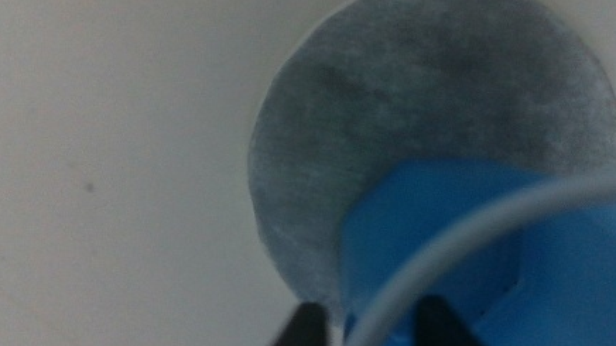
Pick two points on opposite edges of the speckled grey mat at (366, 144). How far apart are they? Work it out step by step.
Actual span: about 8.4 cm
Opposite edges: (253, 204), (576, 35)
Span in the image = sqrt((576 - 253)^2 + (204 - 35)^2) = 365 px
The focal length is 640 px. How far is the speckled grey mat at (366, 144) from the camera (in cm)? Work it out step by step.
Distance = focal length * actual span / span in the image = 640 * 8.4 / 365 = 14.7 cm
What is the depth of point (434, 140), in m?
0.15
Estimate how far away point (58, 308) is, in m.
0.15
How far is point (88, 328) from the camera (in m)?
0.16
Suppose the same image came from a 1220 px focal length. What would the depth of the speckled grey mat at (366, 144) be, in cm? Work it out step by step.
Distance = focal length * actual span / span in the image = 1220 * 8.4 / 365 = 28.1 cm
